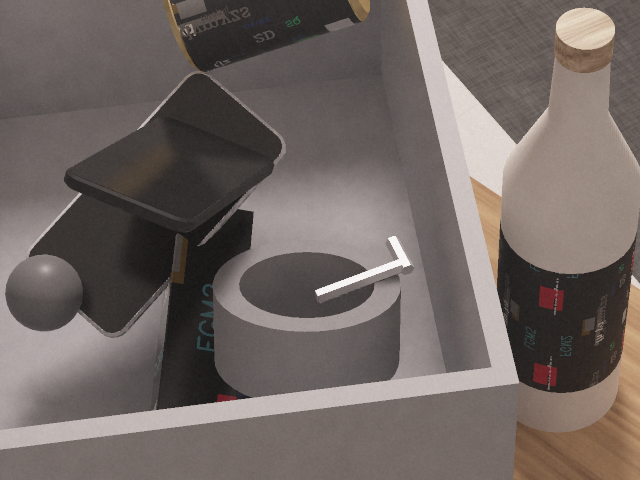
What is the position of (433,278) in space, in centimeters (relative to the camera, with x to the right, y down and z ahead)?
(6.9, 2.3, 143.0)

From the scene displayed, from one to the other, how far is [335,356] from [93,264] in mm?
187

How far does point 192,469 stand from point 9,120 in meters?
0.42

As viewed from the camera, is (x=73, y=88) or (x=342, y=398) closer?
(x=342, y=398)

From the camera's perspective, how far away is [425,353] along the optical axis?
4.705 ft

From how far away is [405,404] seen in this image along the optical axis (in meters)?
1.21

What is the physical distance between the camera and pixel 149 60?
154.5cm

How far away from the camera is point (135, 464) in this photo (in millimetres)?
1220

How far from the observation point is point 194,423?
3.939 ft

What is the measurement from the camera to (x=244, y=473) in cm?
124.0

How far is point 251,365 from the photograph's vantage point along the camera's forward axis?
1291 millimetres

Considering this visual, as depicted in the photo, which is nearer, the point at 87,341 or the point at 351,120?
the point at 87,341

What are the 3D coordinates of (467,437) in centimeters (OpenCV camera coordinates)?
(7.8, 10.5, 124.3)

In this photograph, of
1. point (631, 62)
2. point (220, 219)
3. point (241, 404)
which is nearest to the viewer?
point (241, 404)

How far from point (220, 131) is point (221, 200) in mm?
118

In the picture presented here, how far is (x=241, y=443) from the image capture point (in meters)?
1.22

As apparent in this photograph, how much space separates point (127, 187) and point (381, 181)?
0.30 m
